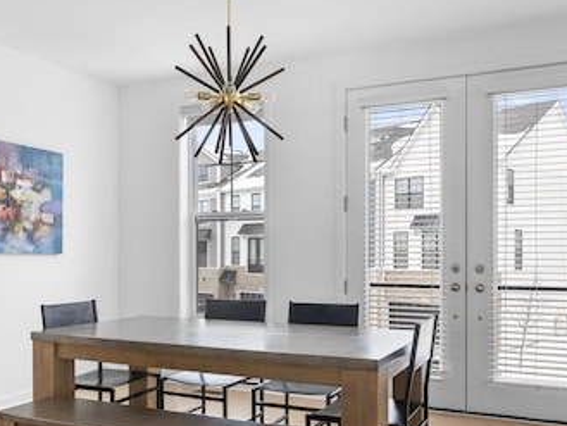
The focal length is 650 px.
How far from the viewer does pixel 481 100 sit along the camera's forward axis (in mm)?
4431

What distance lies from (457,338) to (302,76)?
225 cm

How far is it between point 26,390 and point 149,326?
2.05 metres

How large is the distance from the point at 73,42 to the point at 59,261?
5.42 ft

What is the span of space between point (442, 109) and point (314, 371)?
265 cm

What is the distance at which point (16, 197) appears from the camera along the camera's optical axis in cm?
467

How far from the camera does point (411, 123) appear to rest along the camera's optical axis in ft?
15.3

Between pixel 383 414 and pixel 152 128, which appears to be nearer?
pixel 383 414

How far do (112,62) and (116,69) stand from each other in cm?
18

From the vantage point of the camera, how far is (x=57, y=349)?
303 centimetres

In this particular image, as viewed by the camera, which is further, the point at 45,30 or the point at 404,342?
the point at 45,30

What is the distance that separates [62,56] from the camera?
498 centimetres

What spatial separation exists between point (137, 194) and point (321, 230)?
5.81 ft

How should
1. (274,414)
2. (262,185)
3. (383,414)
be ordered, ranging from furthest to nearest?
(262,185) → (274,414) → (383,414)

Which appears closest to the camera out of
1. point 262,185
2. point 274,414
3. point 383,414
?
point 383,414

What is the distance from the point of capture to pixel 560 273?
4.14 m

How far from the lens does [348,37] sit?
181 inches

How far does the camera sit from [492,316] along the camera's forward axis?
169 inches

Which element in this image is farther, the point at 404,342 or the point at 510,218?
the point at 510,218

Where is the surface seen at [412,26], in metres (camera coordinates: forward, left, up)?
(4.39, -0.85, 1.21)

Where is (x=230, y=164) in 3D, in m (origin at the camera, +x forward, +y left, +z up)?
(5.32, 0.43, 0.38)

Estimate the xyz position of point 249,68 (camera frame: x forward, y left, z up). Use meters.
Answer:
(3.28, 0.17, 0.71)

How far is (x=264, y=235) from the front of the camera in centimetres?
513
